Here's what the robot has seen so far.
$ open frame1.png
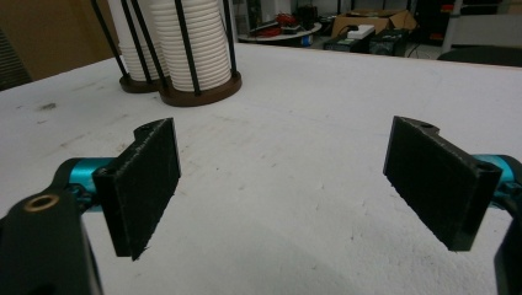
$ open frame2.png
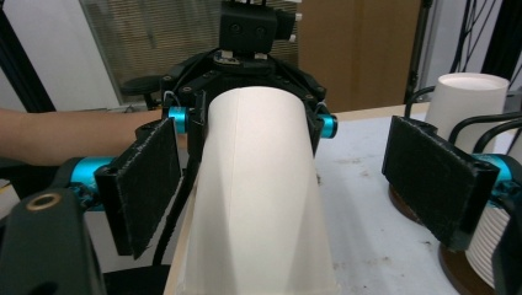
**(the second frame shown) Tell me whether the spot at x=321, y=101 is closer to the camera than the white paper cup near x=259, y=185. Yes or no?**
No

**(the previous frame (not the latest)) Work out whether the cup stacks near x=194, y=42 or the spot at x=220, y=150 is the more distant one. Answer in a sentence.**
When the cup stacks near x=194, y=42 and the spot at x=220, y=150 are compared by camera distance, the farther is the cup stacks near x=194, y=42.

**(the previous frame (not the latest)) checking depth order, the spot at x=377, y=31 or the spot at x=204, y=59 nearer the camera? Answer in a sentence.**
When the spot at x=377, y=31 and the spot at x=204, y=59 are compared by distance to the camera, the closer is the spot at x=204, y=59.

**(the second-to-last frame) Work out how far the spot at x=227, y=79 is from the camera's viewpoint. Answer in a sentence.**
The spot at x=227, y=79 is at a depth of 338 mm.

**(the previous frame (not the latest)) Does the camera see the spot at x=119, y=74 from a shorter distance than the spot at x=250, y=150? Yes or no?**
No

